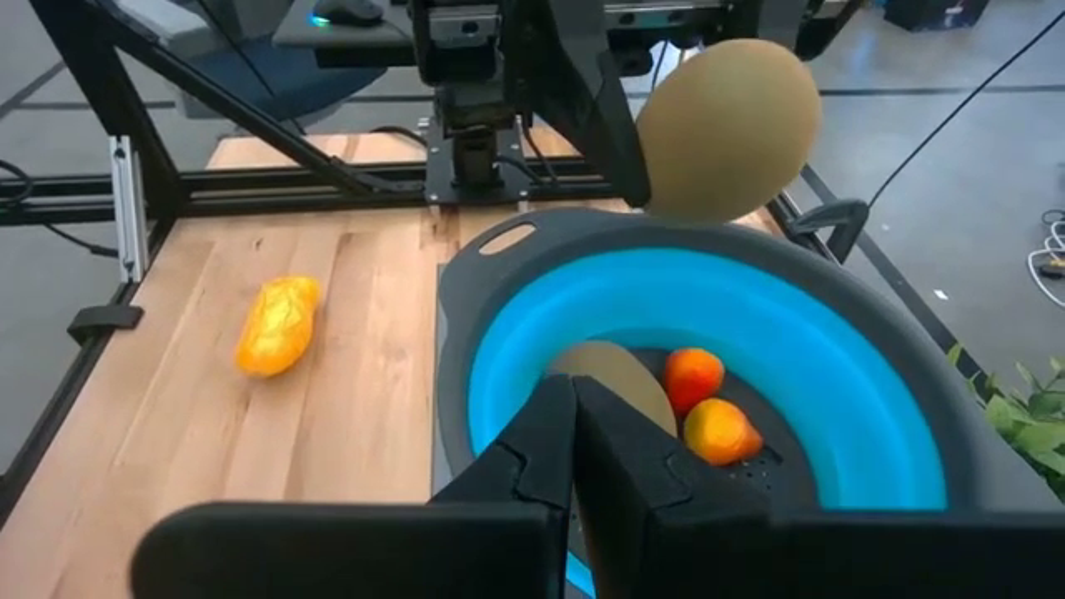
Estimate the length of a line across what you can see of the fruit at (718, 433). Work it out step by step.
Actual span ≈ 3.2 cm
Edge pixels: (697, 407), (740, 460)
Span in the image = sqrt((740 - 697)^2 + (460 - 407)^2) = 68 px
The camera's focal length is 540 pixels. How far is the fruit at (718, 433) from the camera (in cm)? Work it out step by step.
Depth = focal length * actual span / span in the image = 540 * 3.2 / 68 = 25.4 cm
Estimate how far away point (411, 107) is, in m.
2.544
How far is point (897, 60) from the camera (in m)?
3.174
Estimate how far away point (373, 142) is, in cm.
75.6
